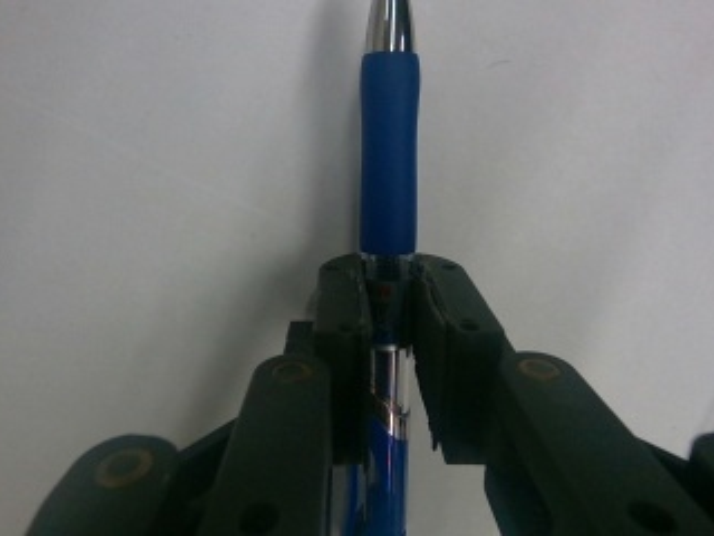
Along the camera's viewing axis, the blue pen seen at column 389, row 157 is 88 millimetres out.
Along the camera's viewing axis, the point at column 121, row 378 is 108 millimetres out.
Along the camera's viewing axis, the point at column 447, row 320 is 79 millimetres out.
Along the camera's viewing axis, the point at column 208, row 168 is 105 millimetres out.
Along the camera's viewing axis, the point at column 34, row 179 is 96 millimetres out.
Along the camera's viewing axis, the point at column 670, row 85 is 133 millimetres out.
